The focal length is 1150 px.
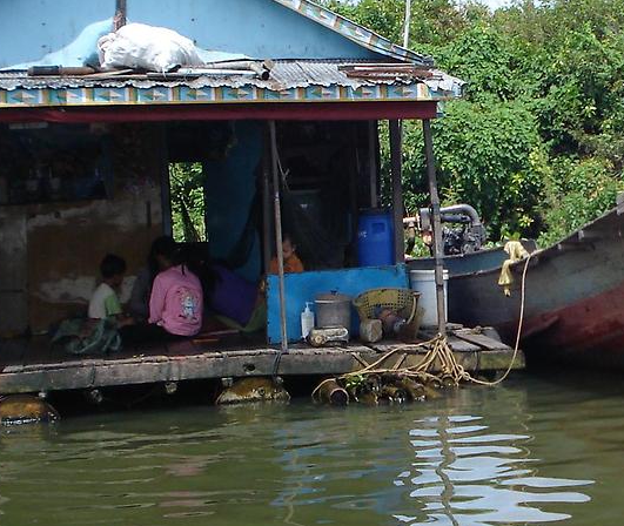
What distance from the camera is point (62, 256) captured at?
38.0 feet

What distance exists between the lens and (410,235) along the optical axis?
14.7m

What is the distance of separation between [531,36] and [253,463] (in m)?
22.0

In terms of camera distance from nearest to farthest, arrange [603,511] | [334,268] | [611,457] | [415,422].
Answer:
[603,511] → [611,457] → [415,422] → [334,268]

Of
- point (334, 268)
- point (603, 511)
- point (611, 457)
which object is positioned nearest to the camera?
point (603, 511)

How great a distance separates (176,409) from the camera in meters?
9.59

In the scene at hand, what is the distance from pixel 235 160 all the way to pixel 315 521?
261 inches

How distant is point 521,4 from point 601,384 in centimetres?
2463

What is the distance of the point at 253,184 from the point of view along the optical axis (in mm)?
12059

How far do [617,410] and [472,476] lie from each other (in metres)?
2.29

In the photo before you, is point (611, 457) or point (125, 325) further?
point (125, 325)

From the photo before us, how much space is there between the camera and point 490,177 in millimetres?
19856

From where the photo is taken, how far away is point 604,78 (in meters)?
21.9

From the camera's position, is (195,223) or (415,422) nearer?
(415,422)

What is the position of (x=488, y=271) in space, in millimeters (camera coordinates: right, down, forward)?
(1673, 83, 11027)

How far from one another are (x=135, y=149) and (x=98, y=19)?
1376 mm

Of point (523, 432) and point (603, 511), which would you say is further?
point (523, 432)

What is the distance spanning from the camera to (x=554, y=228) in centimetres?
1966

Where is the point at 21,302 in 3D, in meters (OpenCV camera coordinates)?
(-2.93, 0.40, 11.53)

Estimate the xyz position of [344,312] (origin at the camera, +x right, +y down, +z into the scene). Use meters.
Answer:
(0.28, 0.42, 9.83)

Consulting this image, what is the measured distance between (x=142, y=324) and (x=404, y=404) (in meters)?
2.76

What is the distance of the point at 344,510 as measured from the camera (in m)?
6.36

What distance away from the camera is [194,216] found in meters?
17.5
